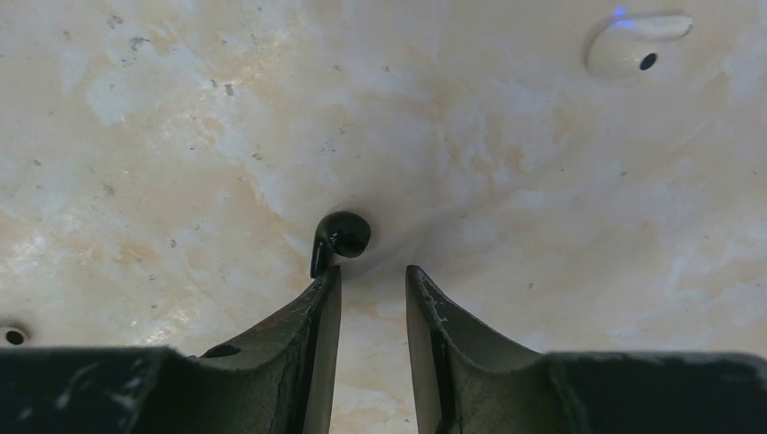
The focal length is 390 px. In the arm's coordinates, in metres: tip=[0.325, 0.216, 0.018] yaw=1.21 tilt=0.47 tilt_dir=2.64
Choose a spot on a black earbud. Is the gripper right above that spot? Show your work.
Black earbud: pixel (342, 234)
Where the gripper would land: (372, 269)
Gap right in the image ≈ -0.011 m
Gap up in the image ≈ 0.018 m
Image right, in the arm's axes = (cos(yaw), sin(yaw)) = (cos(1.21), sin(1.21)) = (0.353, 0.936)
Image up, in the arm's axes = (-sin(yaw), cos(yaw)) = (-0.936, 0.353)
Move = gap right × image right + gap up × image up = -0.011 × (0.353, 0.936) + 0.018 × (-0.936, 0.353) = (-0.021, -0.004) m
New position = tip + move = (0.325, 0.216) + (-0.021, -0.004) = (0.304, 0.212) m
Length of the move = √((-0.021)² + (-0.004)²) = 0.021 m
Lined up (within 0.02 m)? 0.021 ≥ 0.02, so no
